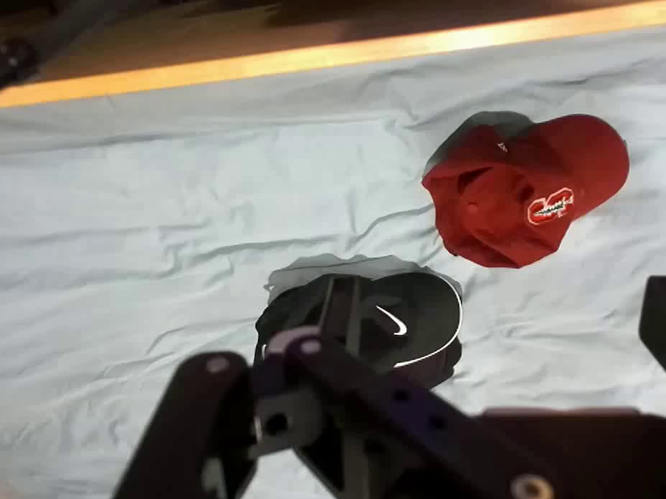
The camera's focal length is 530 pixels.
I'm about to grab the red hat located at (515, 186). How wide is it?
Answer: 15.8cm.
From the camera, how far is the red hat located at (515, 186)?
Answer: 58.6cm.
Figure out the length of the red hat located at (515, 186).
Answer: 23.1cm.
